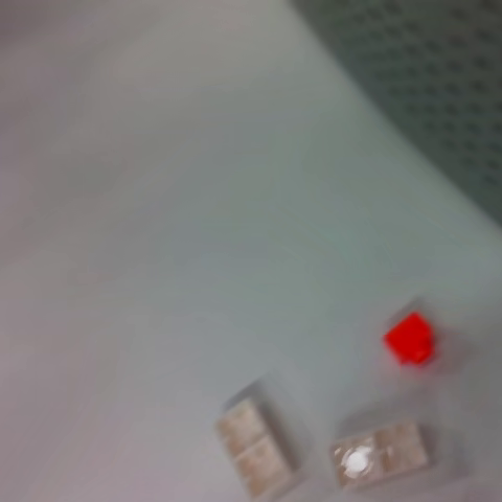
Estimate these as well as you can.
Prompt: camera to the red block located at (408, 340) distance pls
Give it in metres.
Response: 0.23 m

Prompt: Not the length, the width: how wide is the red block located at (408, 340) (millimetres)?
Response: 17 mm

